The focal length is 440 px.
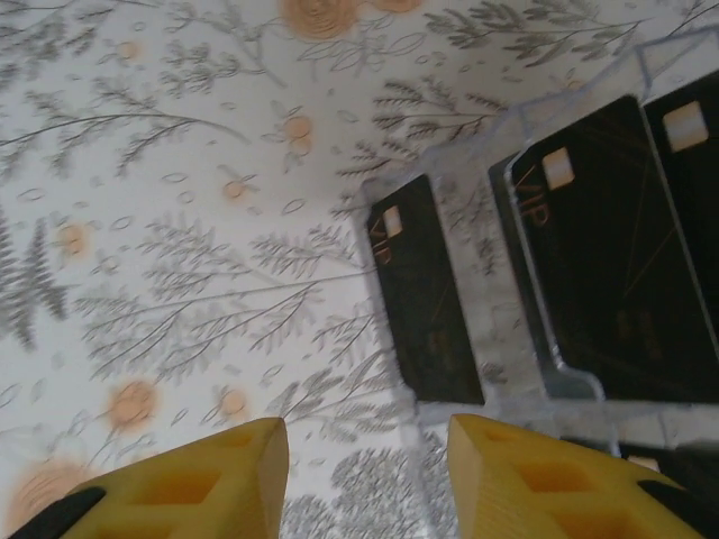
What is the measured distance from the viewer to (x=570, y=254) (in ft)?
0.454

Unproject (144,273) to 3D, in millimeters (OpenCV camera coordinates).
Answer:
(-101, 2, 201)

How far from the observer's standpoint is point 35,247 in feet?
0.660

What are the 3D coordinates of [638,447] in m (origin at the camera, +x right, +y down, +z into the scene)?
(0.082, 0.053, 0.128)

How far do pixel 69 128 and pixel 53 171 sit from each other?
0.86 inches

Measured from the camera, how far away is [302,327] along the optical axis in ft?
0.657

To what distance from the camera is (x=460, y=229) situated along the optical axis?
0.205 meters

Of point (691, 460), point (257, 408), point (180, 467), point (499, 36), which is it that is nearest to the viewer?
point (180, 467)

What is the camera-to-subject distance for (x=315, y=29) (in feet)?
0.712

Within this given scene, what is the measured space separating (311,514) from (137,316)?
0.118m

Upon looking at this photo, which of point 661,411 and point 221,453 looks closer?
point 221,453

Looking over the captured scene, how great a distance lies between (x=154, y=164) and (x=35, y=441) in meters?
0.135

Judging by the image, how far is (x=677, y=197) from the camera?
123mm

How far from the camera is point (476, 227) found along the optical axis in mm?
205

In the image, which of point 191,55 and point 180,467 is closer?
point 180,467

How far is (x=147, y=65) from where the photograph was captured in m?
0.213

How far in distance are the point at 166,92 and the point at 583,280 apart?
201 mm

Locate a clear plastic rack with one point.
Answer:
[528,376]
